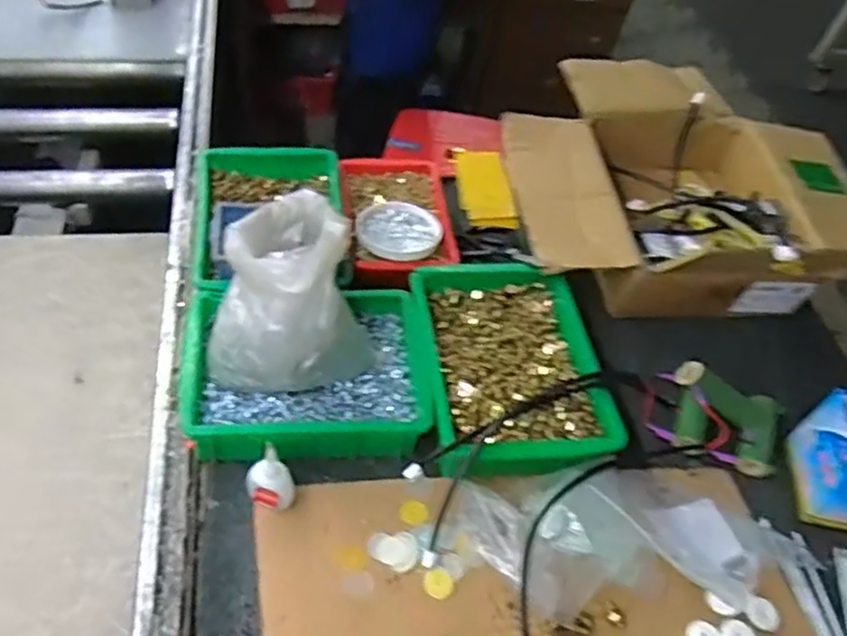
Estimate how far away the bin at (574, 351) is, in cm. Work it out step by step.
Edges: (437, 430), (627, 430)
True size: about 20.2 cm
Apparent size = 627 - 437 = 190 px
Focal length: about 690 px
Depth = focal length * true size / apparent size = 690 * 20.2 / 190 = 73.4 cm
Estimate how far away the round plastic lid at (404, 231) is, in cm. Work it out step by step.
Edges: (354, 231), (443, 231)
True size: about 10.9 cm
Apparent size = 443 - 354 = 89 px
Depth = focal length * true size / apparent size = 690 * 10.9 / 89 = 84.5 cm
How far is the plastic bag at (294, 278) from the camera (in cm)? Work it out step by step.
Edges: (299, 189), (299, 391)
True size: about 20.2 cm
Apparent size = 391 - 189 = 202 px
Depth = focal length * true size / apparent size = 690 * 20.2 / 202 = 69.0 cm
